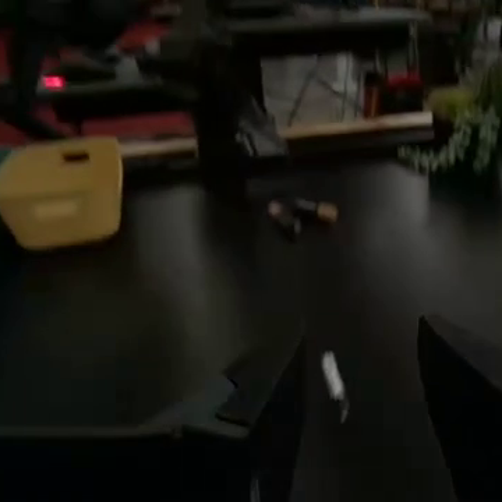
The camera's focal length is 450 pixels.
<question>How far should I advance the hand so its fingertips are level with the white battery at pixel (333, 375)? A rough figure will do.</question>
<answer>approx. 12 cm</answer>
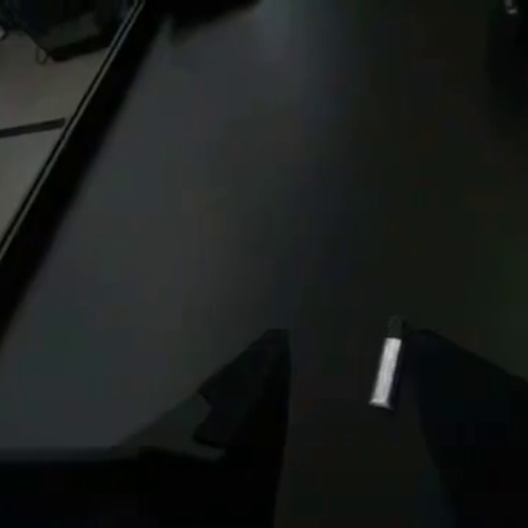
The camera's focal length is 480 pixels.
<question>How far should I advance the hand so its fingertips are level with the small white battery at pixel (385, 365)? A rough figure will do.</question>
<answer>approx. 10 cm</answer>
